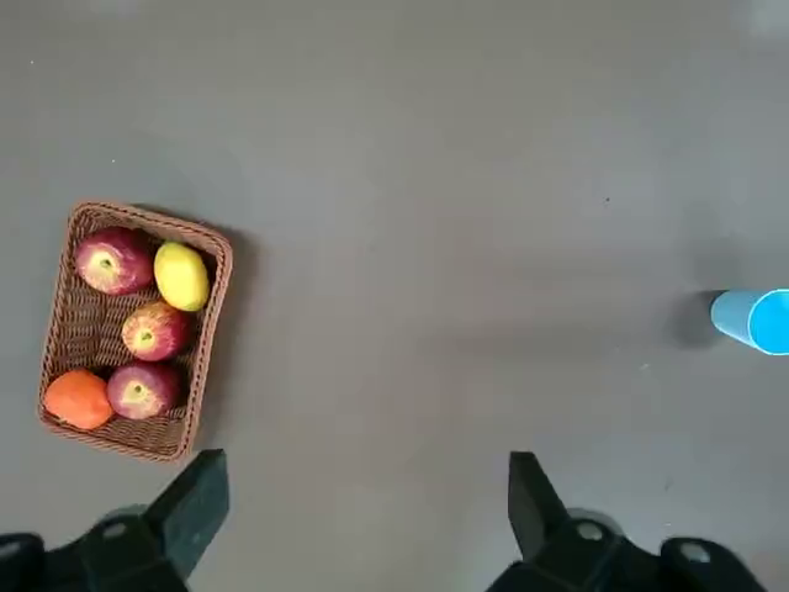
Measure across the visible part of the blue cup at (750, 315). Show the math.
Actual size ≈ 6.4 cm
Endpoints: (750, 291), (750, 345)
Apparent size = 345 - 291 = 54 px
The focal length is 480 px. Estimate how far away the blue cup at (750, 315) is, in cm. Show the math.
Depth = focal length · actual size / apparent size = 480 · 6.4 / 54 = 56.9 cm
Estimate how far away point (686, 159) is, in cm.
59.4
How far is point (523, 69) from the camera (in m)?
0.582
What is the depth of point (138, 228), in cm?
59.8
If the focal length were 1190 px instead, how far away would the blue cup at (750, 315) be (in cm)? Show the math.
Depth = focal length · actual size / apparent size = 1190 · 6.4 / 54 = 141.0 cm
